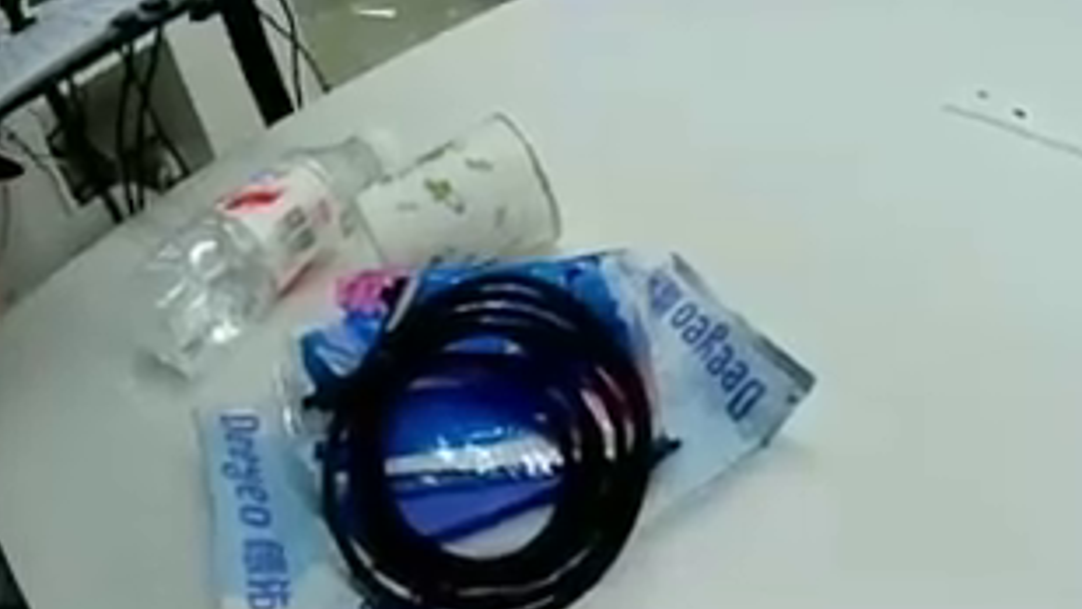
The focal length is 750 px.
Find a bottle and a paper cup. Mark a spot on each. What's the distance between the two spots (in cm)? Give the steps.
Bottle: pixel (222, 274), depth ~ 34.5 cm
Paper cup: pixel (470, 197), depth ~ 31.6 cm
Offset in the image plane ~ 12.5 cm
Depth offset = 34.5 - 31.6 = 2.9 cm
Straight-line distance = sqrt(offset in the image plane**2 + depth offset**2) = sqrt(12.5**2 + 2.9**2) = 12.8 cm
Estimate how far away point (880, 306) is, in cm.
28.6
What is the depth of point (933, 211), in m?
0.33
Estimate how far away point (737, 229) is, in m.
0.34
